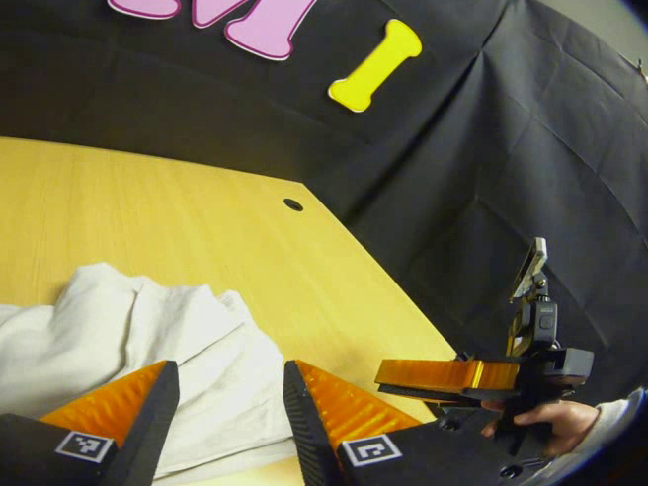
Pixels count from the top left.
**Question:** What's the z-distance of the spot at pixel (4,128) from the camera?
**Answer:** Approximately 329 millimeters

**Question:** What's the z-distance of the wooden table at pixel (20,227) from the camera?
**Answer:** Approximately 269 millimeters

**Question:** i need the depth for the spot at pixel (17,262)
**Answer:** Approximately 237 millimeters

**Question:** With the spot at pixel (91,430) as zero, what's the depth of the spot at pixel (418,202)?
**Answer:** Approximately 1045 millimeters

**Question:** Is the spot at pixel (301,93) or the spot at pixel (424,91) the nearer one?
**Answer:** The spot at pixel (301,93)

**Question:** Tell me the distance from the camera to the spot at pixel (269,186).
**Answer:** Approximately 899 millimeters

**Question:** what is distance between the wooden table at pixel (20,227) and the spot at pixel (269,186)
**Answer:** Approximately 693 millimeters

